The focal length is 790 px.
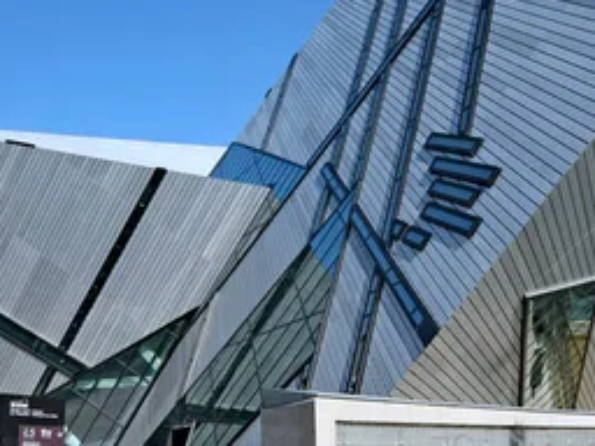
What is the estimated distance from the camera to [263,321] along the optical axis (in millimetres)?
25512

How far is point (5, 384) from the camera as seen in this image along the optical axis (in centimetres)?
2997

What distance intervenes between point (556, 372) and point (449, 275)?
21.0 ft

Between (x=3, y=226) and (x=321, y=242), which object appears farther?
(x=3, y=226)

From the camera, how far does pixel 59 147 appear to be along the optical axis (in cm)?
3544

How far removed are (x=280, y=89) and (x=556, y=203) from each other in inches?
814

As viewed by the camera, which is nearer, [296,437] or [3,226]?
[296,437]

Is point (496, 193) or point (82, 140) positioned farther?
point (82, 140)

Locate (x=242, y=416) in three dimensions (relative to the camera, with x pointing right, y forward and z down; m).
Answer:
(-1.63, 23.80, 5.91)

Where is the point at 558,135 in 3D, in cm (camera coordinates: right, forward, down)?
(571, 1681, -190)

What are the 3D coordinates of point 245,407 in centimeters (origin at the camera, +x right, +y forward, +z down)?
(-156, 2385, 563)

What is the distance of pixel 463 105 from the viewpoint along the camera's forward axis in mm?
19374

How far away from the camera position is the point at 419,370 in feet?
55.6

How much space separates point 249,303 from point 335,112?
713 cm

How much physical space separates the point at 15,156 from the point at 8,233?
282 cm

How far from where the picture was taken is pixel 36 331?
98.5 feet

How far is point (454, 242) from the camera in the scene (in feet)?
57.5

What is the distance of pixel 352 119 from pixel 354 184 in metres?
3.18

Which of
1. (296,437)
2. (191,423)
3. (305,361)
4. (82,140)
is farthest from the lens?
(82,140)

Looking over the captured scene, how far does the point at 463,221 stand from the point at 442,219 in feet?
2.23

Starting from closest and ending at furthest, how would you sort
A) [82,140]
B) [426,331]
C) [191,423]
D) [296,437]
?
1. [296,437]
2. [426,331]
3. [191,423]
4. [82,140]

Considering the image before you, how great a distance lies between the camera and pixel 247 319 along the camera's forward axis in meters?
26.7

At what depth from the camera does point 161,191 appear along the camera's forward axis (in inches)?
1209
